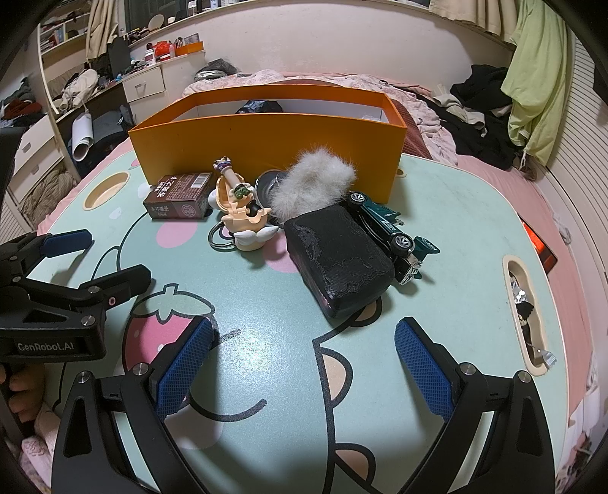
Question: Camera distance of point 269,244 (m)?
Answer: 0.149 m

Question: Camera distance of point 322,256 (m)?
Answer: 0.108 m

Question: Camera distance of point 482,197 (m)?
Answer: 0.193 m

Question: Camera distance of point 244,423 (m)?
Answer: 0.084 m

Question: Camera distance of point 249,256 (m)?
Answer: 0.143 m

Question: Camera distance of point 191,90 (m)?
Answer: 0.805 m

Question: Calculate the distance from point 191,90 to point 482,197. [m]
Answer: 1.177 m

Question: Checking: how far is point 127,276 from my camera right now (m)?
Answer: 0.109 m

